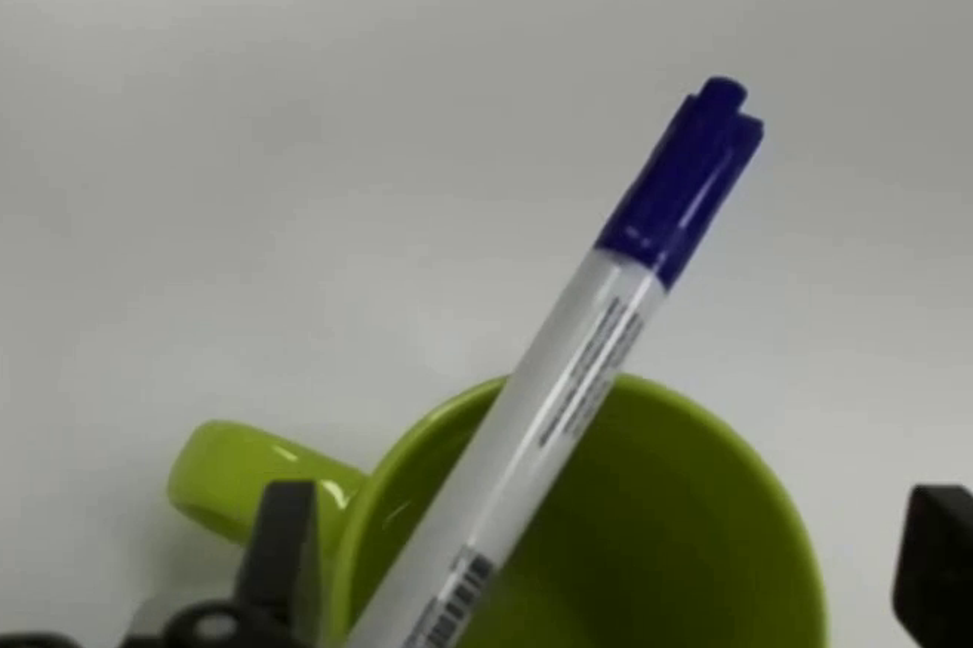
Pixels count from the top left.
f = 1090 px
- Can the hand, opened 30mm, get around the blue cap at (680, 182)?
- Yep
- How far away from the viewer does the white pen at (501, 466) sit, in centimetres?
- 16.7cm
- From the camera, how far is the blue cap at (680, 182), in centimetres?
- 17.7cm
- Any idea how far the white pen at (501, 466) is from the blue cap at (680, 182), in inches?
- 2.2in
